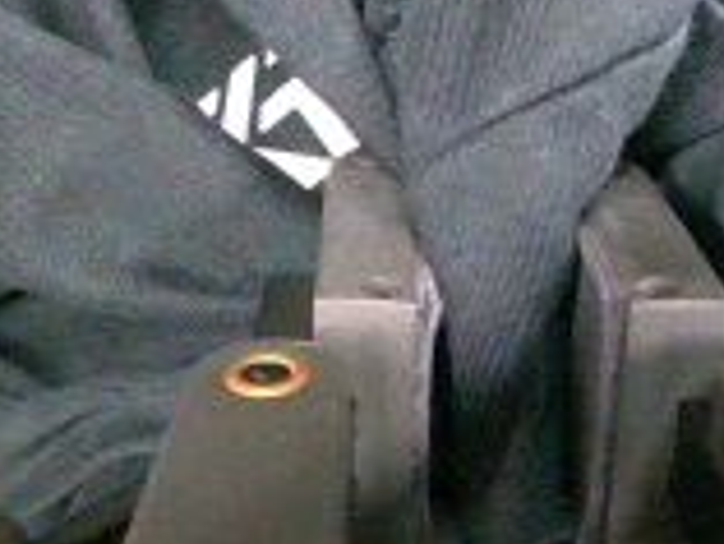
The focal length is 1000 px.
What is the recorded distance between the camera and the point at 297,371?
76 mm

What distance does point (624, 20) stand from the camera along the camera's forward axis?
0.085m

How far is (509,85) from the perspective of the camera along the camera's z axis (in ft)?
0.285

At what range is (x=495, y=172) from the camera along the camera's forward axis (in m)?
0.088

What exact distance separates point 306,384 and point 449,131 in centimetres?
2.8

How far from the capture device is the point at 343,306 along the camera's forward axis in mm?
80

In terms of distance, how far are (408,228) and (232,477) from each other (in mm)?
33

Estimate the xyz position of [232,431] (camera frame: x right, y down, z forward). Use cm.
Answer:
(-0.9, 1.1, 6.9)

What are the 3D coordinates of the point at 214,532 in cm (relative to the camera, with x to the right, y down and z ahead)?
(-0.9, 1.5, 6.0)

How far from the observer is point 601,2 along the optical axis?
85mm

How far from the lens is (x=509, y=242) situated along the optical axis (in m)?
0.088

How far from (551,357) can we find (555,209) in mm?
14

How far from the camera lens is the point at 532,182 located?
87 millimetres
